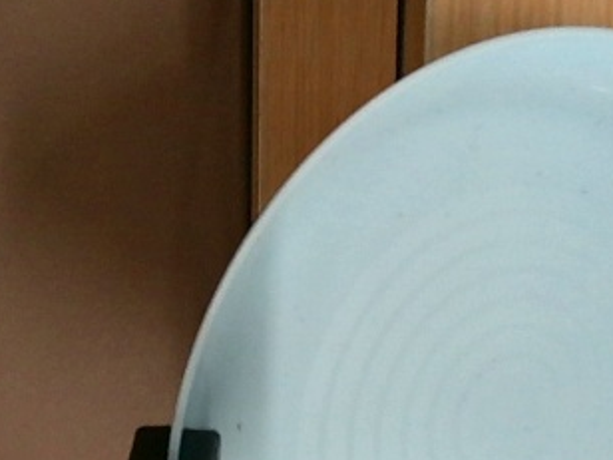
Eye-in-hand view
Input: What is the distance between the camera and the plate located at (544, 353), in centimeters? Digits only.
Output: 18.4
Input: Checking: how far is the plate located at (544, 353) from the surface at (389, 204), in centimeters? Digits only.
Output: 5.6
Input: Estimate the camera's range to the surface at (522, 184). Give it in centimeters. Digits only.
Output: 16.9
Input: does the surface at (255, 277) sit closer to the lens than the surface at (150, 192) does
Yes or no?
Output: yes
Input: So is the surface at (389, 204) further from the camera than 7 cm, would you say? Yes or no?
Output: yes
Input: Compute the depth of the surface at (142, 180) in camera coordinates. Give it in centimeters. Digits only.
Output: 32.3
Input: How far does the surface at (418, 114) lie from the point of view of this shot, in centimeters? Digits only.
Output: 15.5
